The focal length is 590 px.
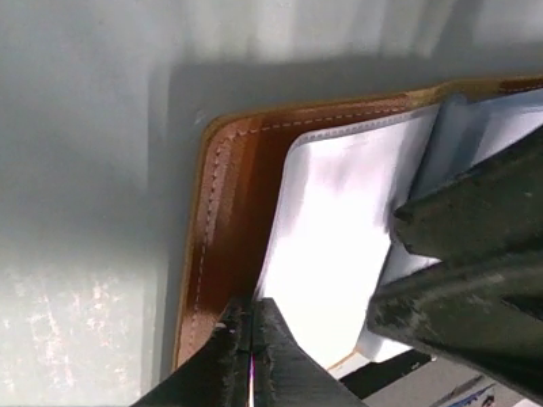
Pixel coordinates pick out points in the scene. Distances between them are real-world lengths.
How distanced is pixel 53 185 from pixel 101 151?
0.43 inches

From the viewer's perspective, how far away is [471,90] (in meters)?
0.170

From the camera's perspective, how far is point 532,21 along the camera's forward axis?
0.175 m

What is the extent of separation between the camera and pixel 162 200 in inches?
5.02

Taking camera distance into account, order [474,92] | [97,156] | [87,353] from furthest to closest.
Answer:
[474,92], [87,353], [97,156]

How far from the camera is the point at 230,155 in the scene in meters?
0.128

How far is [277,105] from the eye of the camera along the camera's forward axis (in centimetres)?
13.3

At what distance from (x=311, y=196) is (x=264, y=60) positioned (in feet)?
0.124

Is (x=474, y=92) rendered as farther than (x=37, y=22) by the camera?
Yes

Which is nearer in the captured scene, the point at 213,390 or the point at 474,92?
the point at 213,390

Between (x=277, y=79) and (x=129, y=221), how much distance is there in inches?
1.75

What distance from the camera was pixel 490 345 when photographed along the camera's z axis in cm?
13.5

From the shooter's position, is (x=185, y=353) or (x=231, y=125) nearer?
(x=231, y=125)

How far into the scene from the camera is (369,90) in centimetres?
14.9

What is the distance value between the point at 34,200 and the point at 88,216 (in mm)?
12

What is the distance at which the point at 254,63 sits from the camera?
4.85 inches

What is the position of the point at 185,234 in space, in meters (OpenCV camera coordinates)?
(-0.020, 0.007, 0.137)

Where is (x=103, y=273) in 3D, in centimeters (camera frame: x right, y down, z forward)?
(-3.7, 1.6, 12.8)

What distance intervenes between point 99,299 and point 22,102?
5.1 centimetres

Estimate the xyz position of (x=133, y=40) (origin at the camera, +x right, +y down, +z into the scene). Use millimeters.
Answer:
(-25, -29, 105)

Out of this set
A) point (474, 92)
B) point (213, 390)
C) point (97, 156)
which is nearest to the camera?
point (213, 390)

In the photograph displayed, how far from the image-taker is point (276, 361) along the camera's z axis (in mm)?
98

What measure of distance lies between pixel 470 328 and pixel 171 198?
0.244 ft
